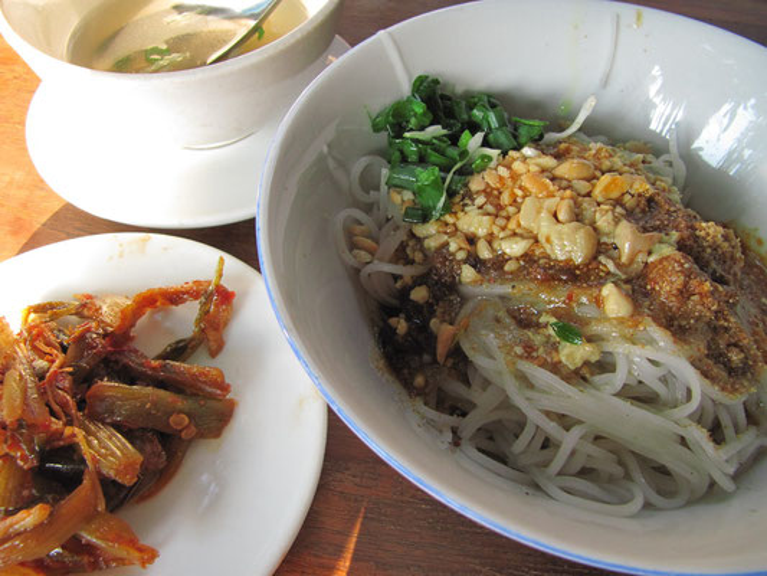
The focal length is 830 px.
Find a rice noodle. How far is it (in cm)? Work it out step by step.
Position in the image: (554, 414)
Edges: (334, 236), (731, 487)
Span in the image = sqrt((731 - 334)^2 + (487 - 236)^2) = 470 px
True span: about 14.8 cm
Distance from the camera = focal length * true span / span in the image = 830 * 14.8 / 470 = 26.1 cm
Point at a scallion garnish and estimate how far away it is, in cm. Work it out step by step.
Position in the image: (446, 141)
Edges: (390, 163), (543, 121)
Span in the image = sqrt((543 - 390)^2 + (163 - 121)^2) = 159 px
True span: about 5.5 cm
Distance from the camera = focal length * true span / span in the image = 830 * 5.5 / 159 = 28.7 cm
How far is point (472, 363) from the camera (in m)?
0.279
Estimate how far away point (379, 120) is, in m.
0.295
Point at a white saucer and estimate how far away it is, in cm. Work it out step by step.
Position in the image: (147, 166)
Edges: (32, 160), (259, 172)
Span in the image = sqrt((259 - 32)^2 + (172 - 160)^2) = 227 px
True span: about 9.0 cm
Distance from the camera = focal length * true span / span in the image = 830 * 9.0 / 227 = 32.9 cm
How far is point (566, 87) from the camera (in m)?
0.311
